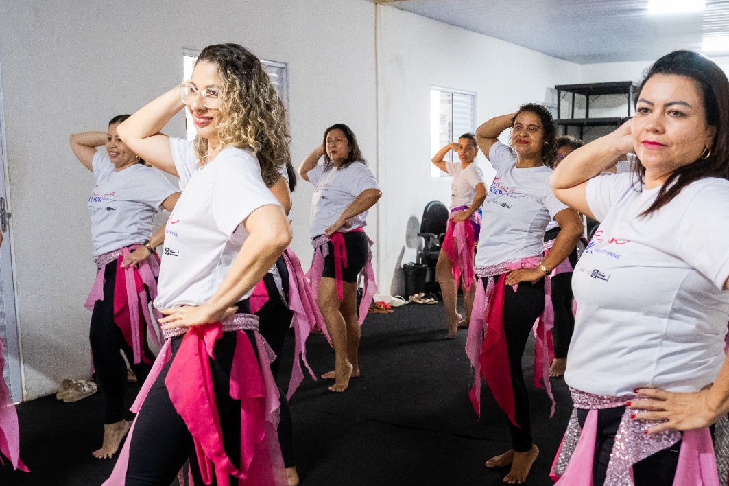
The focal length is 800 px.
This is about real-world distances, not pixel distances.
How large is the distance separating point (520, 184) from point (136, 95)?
290 centimetres

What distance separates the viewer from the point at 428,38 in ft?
28.0

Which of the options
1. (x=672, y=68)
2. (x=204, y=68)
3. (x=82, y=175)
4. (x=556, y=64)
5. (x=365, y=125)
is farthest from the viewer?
(x=556, y=64)

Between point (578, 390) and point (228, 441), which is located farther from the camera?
point (228, 441)

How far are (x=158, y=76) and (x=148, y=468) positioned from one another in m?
3.94

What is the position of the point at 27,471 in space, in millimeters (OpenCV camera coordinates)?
(-1389, 947, 3332)

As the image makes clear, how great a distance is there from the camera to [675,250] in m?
1.37

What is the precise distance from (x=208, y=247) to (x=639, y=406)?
1.00 metres

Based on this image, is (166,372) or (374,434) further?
(374,434)

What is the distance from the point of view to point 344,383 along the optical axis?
4770 mm

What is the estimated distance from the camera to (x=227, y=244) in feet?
6.10

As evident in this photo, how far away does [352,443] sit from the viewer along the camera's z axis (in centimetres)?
386

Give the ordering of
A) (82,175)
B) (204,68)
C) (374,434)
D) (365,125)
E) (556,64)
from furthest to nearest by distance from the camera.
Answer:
(556,64) > (365,125) > (82,175) > (374,434) > (204,68)

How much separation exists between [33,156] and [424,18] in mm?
4922

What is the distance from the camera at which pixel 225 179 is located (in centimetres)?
182

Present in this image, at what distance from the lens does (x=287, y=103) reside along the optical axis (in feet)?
21.6

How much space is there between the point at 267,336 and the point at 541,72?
9.69m

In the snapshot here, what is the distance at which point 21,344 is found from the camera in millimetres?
4608

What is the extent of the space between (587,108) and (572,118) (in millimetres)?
276

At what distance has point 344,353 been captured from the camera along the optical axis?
4799 mm

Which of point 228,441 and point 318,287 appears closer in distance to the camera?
point 228,441

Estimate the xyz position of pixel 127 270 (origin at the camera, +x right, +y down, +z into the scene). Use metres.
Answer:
(-1.09, 0.13, 3.74)

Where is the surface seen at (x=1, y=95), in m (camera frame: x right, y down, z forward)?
(-1.95, -0.79, 4.45)
